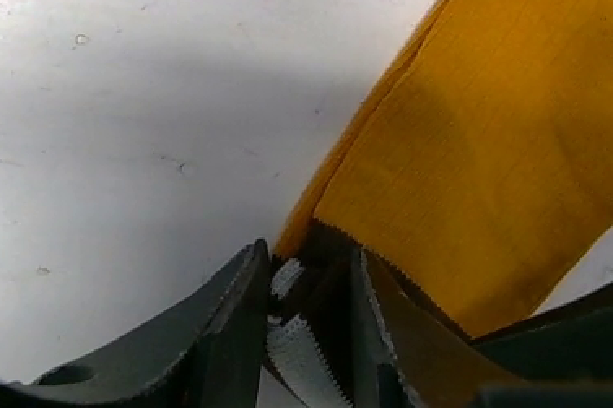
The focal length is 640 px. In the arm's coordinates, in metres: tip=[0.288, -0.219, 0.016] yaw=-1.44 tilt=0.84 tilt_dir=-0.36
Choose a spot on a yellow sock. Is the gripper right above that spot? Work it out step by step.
Yellow sock: at (548, 95)
Going straight down, the gripper lands at: (299, 256)
Offset right in the image ≈ 0.076 m
Offset up in the image ≈ 0.037 m
Image right, in the arm's axes = (cos(yaw), sin(yaw)) = (cos(-1.44), sin(-1.44)) = (0.130, -0.991)
Image up, in the arm's axes = (-sin(yaw), cos(yaw)) = (0.991, 0.130)
Move = offset right × image right + offset up × image up = 0.076 × (0.130, -0.991) + 0.037 × (0.991, 0.130) = (0.047, -0.071) m
Goal = tip + move = (0.288, -0.219) + (0.047, -0.071) = (0.335, -0.290) m
Distance to move = √(0.047² + (-0.071)²) = 0.085 m
Lined up (within 0.02 m)? 0.085 ≥ 0.02, so no
